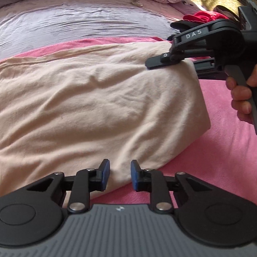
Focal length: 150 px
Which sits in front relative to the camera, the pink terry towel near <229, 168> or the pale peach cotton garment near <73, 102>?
the pale peach cotton garment
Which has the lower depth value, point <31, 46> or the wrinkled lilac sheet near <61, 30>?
point <31, 46>
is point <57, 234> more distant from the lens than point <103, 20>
no
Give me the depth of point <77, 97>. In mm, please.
188 mm
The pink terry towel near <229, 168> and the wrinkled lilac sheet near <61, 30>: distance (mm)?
504 mm
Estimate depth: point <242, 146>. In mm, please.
264 mm
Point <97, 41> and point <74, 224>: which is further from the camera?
point <97, 41>
